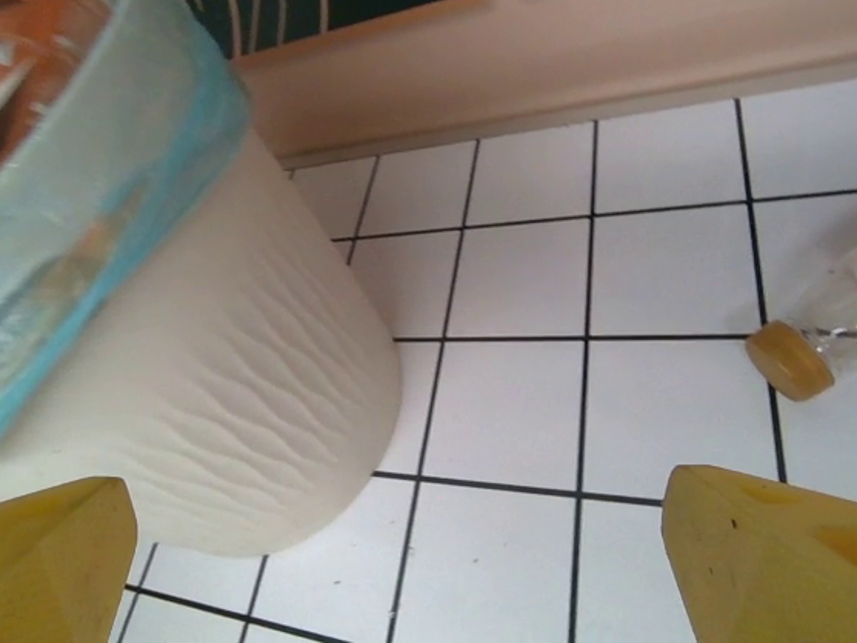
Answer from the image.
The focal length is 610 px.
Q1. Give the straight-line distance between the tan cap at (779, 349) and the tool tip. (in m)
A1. 0.289 m

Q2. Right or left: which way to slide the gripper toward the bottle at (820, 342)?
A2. right

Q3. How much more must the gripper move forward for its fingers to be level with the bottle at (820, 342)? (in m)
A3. 0.187 m

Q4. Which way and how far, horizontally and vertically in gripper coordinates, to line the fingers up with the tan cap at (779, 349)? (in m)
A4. right: 0.198 m; down: 0.095 m

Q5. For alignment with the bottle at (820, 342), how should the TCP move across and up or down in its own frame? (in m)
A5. right: 0.216 m; down: 0.089 m

